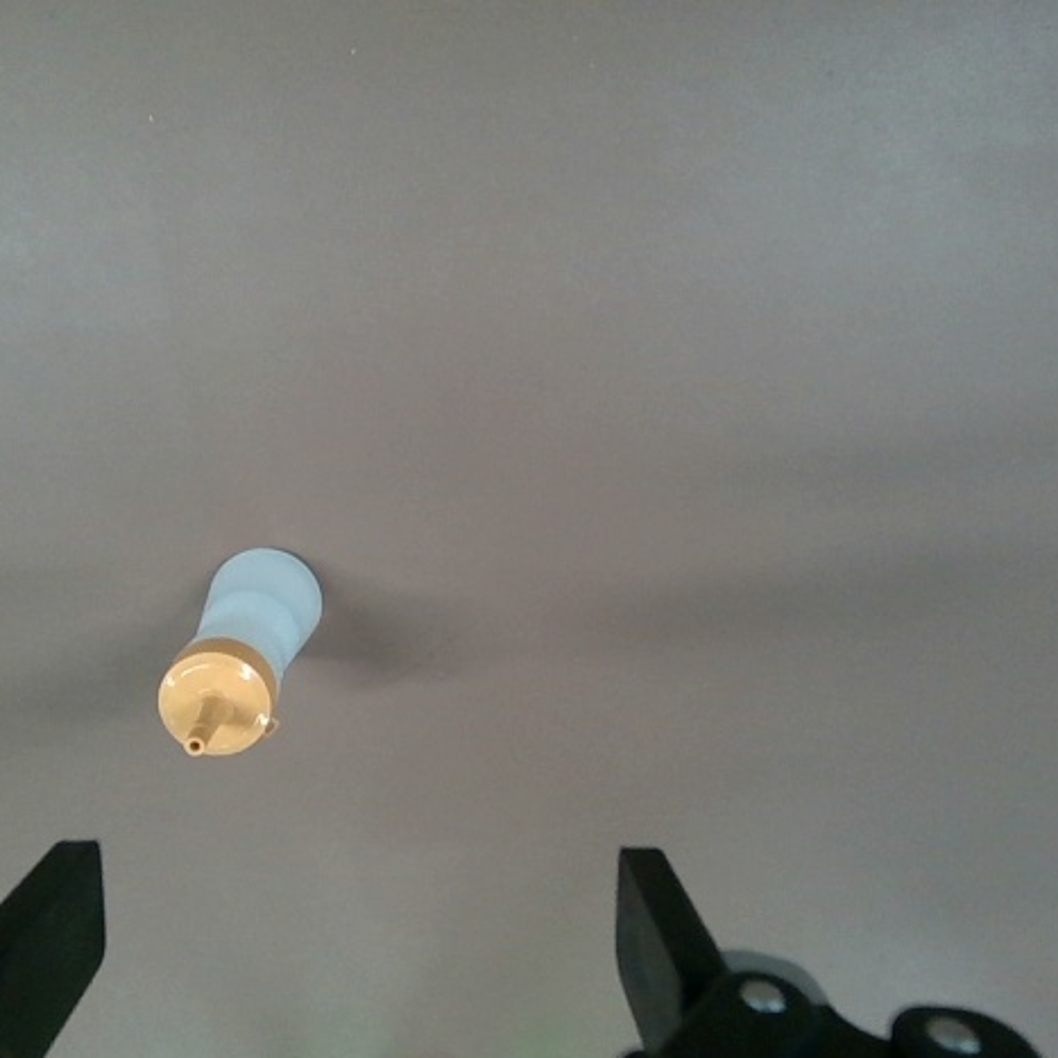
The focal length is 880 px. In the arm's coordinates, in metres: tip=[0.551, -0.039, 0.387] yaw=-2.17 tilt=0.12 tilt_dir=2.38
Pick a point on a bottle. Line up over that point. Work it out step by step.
Bottle: pixel (243, 655)
Spot straight below the gripper: (412, 497)
Gap right in the picture ≈ -0.077 m
Gap up in the picture ≈ -0.048 m
Picture right, in the arm's axes = (cos(yaw), sin(yaw)) = (cos(-2.17), sin(-2.17)) = (-0.564, -0.826)
Picture up, in the arm's axes = (-sin(yaw), cos(yaw)) = (0.826, -0.564)
Move = gap right × picture right + gap up × picture up = -0.077 × (-0.564, -0.826) + (-0.048) × (0.826, -0.564) = (0.004, 0.091) m
Goal = tip + move = (0.551, -0.039) + (0.004, 0.091) = (0.555, 0.052) m
Distance to move = √(0.004² + 0.091²) = 0.091 m
Already lined up (within 0.02 m)? 0.091 ≥ 0.02, so no
